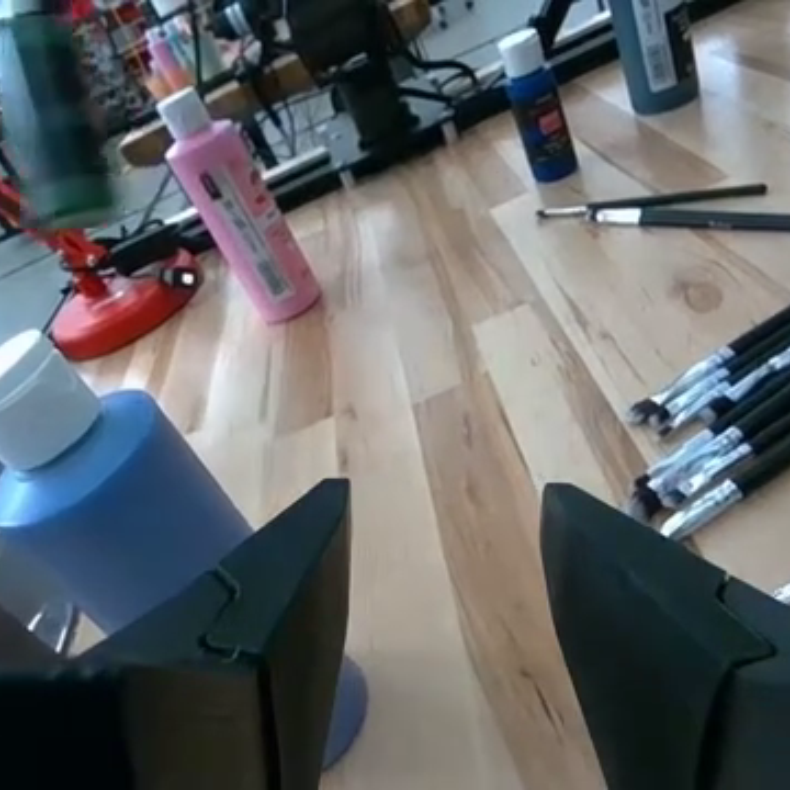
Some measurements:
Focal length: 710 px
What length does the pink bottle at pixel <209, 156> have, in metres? Roughly 0.16 metres
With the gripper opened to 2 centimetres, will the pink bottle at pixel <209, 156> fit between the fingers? Nope
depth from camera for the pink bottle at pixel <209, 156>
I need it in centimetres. Roughly 45 centimetres
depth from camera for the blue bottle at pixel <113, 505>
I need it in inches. Roughly 7 inches
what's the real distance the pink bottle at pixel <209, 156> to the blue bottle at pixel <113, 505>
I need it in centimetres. Roughly 34 centimetres
